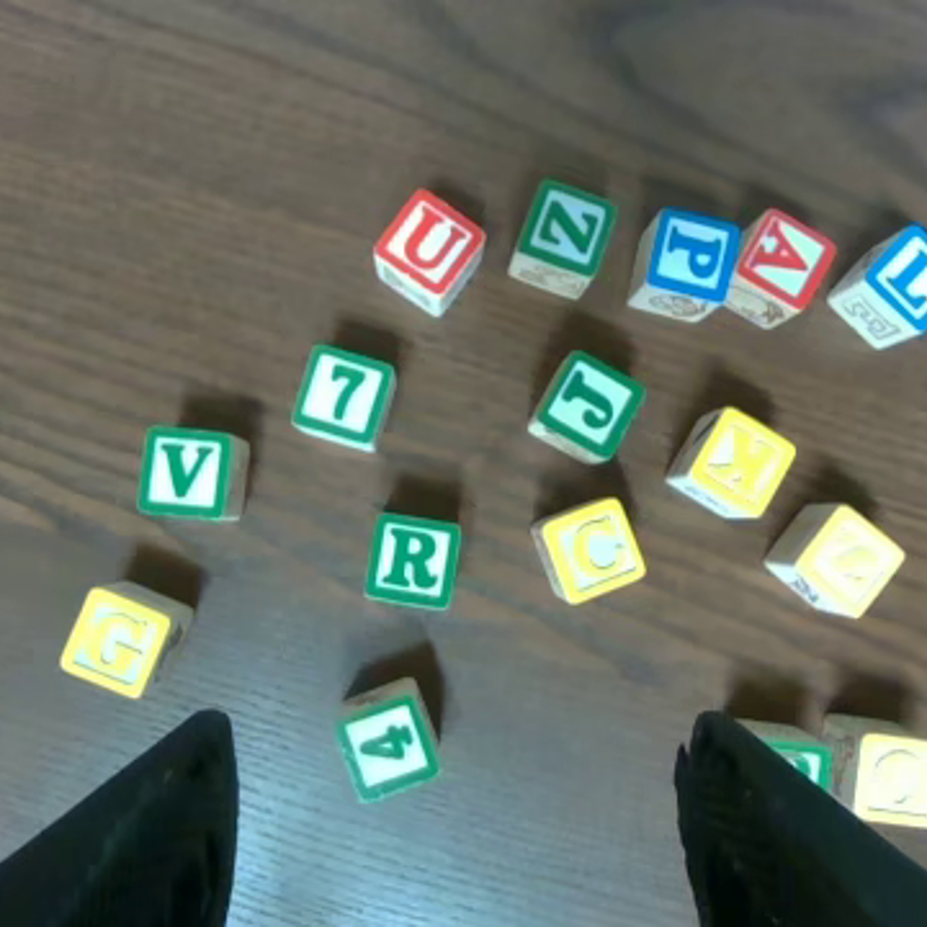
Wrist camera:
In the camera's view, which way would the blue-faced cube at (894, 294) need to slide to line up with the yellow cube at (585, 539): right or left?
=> left
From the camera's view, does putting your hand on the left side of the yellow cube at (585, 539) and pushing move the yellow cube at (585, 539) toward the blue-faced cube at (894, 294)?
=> yes
